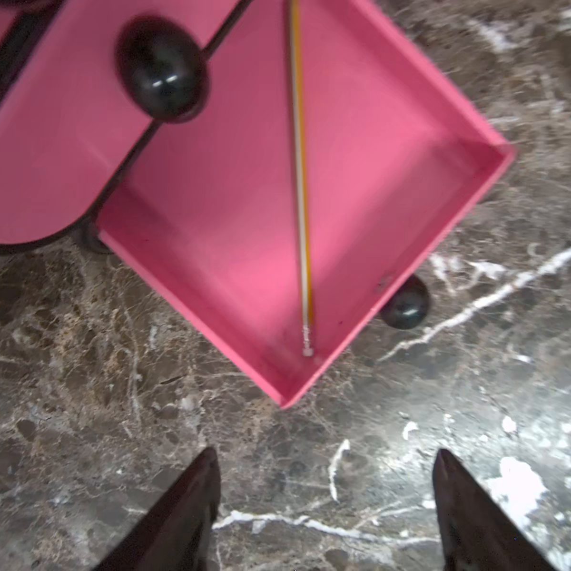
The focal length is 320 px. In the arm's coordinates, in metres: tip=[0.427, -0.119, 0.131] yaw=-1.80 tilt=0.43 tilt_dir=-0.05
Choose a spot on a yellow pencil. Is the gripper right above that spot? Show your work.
Yellow pencil: pixel (302, 187)
Where the gripper would land: (340, 357)
Offset right in the picture: about -0.021 m
Offset up in the picture: about 0.101 m
Picture right, in the arm's axes = (cos(yaw), sin(yaw)) = (cos(-1.80), sin(-1.80)) = (-0.227, -0.974)
Picture up, in the arm's axes = (-sin(yaw), cos(yaw)) = (0.974, -0.227)
Move = offset right * picture right + offset up * picture up = -0.021 * (-0.227, -0.974) + 0.101 * (0.974, -0.227) = (0.103, -0.002) m
New position = tip + move = (0.427, -0.119) + (0.103, -0.002) = (0.530, -0.121) m
Length of the move = sqrt(0.103^2 + (-0.002)^2) = 0.103 m
Lined up (within 0.02 m)? 0.103 >= 0.02, so no
